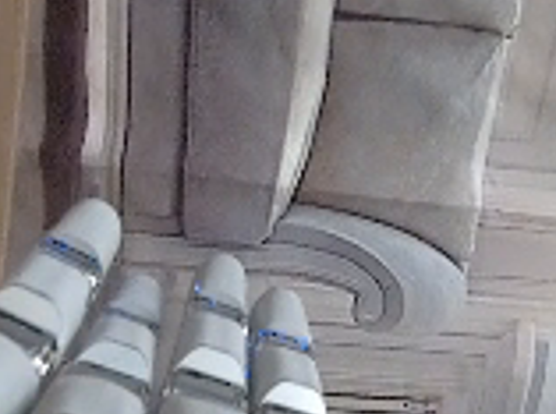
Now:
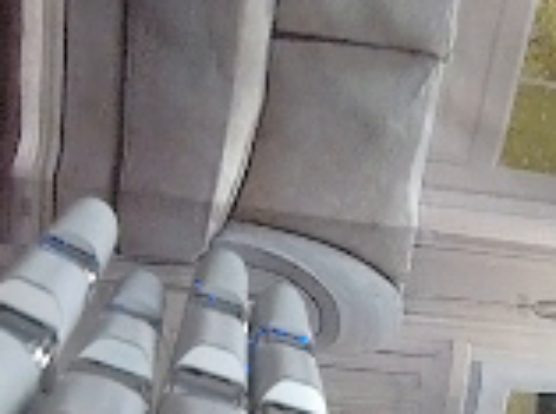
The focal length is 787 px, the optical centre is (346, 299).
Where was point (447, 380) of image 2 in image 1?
[513, 361]
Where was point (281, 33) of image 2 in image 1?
[343, 14]
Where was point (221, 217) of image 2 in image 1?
[284, 200]
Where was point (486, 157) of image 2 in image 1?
[553, 134]
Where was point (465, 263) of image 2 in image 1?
[530, 242]
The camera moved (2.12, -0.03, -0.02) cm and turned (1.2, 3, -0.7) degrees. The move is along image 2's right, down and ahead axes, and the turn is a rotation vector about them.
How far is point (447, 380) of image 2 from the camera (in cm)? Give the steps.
Same point in image 1: (513, 361)
Lens distortion: small, but non-square pixels can throw off triangulation
Depth by eye ≈ 73.9 cm
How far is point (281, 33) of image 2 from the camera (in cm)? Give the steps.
Same point in image 1: (343, 14)
Lens distortion: small, but non-square pixels can throw off triangulation
Depth by eye ≈ 65.8 cm
